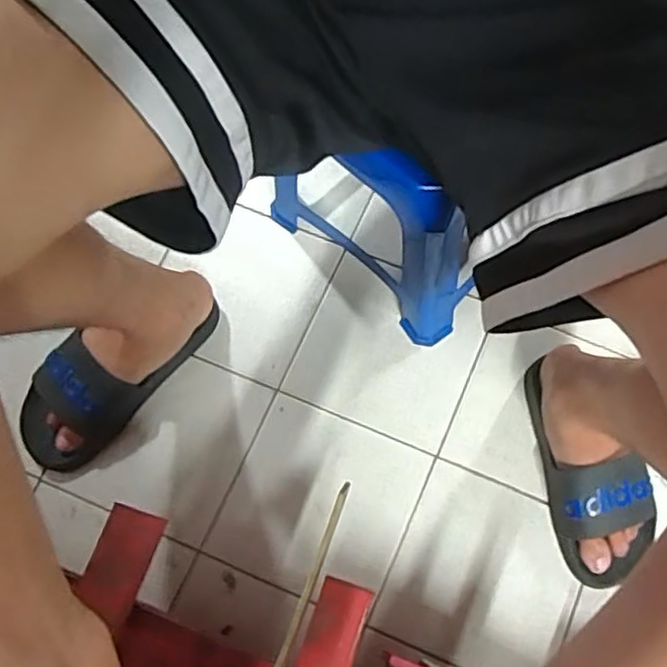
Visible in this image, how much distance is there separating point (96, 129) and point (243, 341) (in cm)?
43.2

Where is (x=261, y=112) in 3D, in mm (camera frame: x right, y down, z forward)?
(-46, -142, 447)

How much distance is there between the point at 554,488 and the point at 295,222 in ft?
1.448

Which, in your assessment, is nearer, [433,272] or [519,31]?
[519,31]

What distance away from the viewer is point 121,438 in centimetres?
73.2

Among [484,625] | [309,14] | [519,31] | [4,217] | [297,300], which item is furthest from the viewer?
[297,300]

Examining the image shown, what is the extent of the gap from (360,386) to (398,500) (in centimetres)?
14.1

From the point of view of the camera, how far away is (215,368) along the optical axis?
30.11 inches

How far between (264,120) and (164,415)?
16.05 inches

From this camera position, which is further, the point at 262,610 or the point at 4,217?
the point at 262,610

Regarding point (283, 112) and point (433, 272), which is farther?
point (433, 272)

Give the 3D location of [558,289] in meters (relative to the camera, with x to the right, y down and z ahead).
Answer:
(0.140, -0.026, 0.391)

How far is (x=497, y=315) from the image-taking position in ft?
1.474

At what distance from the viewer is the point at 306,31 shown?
43.5cm

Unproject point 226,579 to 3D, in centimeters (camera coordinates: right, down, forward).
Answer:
(-11.5, 26.7, 67.6)

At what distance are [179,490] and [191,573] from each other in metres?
0.093

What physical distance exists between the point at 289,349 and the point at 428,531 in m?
0.268

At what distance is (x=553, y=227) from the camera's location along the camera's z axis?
372 mm

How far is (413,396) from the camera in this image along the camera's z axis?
0.740m

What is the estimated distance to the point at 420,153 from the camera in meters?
0.451

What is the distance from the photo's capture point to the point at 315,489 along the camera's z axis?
0.707 m

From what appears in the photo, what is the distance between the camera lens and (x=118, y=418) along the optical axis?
73.7cm

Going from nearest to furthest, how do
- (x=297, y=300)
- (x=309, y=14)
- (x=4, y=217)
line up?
1. (x=4, y=217)
2. (x=309, y=14)
3. (x=297, y=300)
